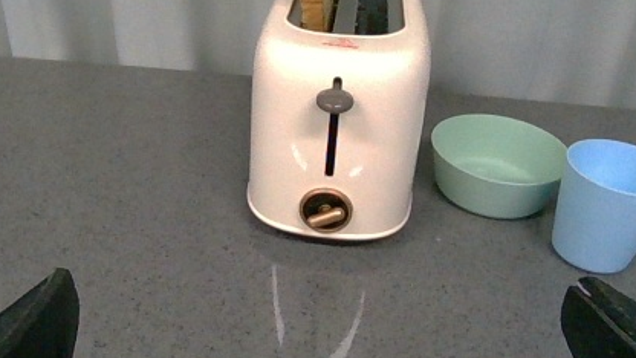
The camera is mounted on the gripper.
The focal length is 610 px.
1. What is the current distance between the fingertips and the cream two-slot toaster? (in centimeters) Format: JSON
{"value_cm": 29.8}
